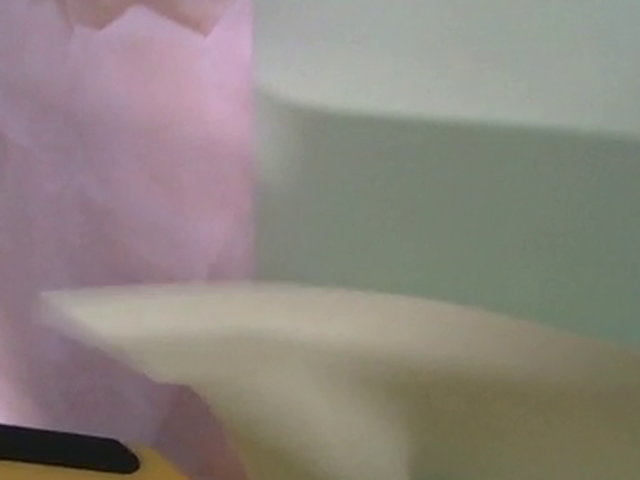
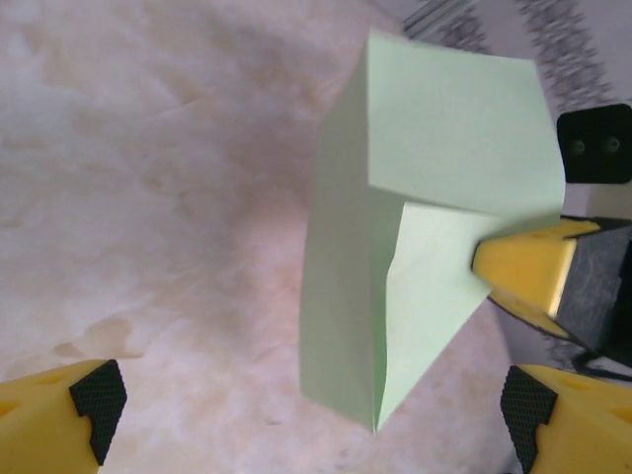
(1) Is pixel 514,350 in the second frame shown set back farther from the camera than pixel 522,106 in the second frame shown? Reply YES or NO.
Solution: YES.
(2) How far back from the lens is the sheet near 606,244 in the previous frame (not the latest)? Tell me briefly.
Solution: Somewhere near 2.9 in.
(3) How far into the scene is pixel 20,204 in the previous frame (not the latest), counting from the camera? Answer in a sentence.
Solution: The camera is 6.1 in from pixel 20,204 in the previous frame (not the latest).
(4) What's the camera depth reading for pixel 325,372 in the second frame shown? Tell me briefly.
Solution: Looks like 7.5 in.
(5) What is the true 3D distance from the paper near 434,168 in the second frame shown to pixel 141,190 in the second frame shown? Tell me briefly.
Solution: Around 7.2 in.
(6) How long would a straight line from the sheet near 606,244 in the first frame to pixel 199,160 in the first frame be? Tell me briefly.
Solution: Roughly 2.5 in in a straight line.
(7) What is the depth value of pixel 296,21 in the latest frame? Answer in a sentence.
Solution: It's 17.6 in away.
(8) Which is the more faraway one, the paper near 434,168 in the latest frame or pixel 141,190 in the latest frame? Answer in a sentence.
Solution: Pixel 141,190 in the latest frame lies farther out.
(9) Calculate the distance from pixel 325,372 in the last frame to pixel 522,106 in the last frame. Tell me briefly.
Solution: 6.7 in
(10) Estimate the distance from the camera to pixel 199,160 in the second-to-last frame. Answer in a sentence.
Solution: The depth is 4.6 in.
